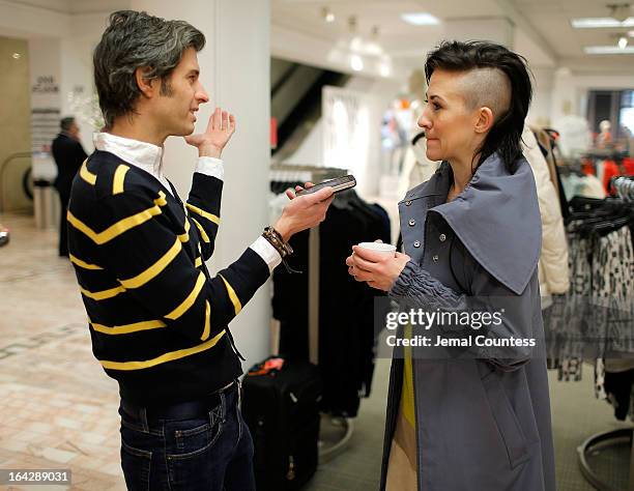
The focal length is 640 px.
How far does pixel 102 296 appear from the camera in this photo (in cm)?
138

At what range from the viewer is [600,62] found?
15117mm

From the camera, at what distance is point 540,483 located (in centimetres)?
154

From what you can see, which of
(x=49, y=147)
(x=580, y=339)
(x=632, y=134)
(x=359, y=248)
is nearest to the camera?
(x=359, y=248)

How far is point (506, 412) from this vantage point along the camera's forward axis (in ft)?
4.87

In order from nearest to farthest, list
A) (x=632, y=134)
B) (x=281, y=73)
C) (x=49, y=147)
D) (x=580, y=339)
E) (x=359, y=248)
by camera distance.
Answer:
(x=359, y=248) < (x=580, y=339) < (x=632, y=134) < (x=49, y=147) < (x=281, y=73)

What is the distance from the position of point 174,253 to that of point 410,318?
0.59 meters

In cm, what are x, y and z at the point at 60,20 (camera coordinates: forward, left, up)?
(973, 389, 342)

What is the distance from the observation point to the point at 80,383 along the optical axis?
419cm

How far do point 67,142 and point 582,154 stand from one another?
6.43m

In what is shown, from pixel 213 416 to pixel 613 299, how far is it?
2.29 m

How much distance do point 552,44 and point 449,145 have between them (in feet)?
40.3

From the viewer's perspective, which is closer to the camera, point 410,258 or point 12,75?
point 410,258

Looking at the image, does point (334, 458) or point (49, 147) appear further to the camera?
point (49, 147)

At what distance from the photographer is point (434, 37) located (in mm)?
13125

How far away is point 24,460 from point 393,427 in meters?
2.22

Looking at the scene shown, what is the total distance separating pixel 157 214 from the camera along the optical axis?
1.32 m

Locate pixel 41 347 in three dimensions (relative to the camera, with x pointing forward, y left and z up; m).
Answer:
(4.87, 2.09, -0.77)

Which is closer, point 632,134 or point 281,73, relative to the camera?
point 632,134

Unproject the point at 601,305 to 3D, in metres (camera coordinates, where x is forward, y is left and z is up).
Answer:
(3.12, -1.38, -0.29)

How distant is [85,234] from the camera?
1.32 meters

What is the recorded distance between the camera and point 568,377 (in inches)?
127

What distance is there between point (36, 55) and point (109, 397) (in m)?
8.03
